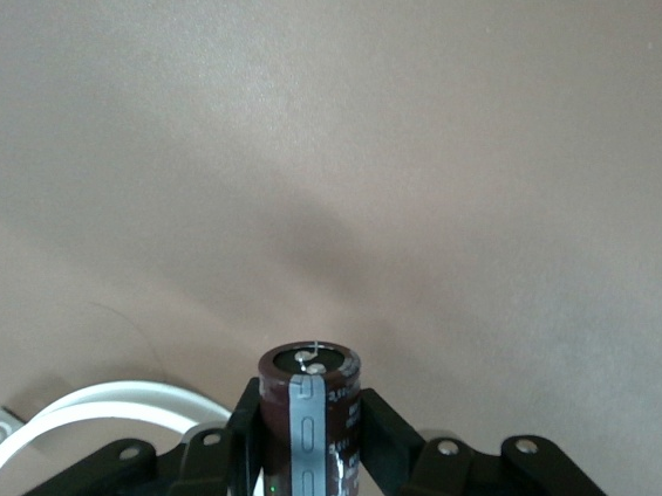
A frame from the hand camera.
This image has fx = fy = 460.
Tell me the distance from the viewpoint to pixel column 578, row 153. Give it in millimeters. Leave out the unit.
200
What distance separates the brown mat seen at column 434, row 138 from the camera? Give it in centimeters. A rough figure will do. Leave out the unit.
20
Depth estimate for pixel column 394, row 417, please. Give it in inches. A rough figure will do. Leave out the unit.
5
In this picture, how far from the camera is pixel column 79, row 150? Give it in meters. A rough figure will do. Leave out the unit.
0.22
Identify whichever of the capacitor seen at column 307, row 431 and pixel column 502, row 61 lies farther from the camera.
pixel column 502, row 61
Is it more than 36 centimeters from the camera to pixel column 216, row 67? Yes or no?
No.
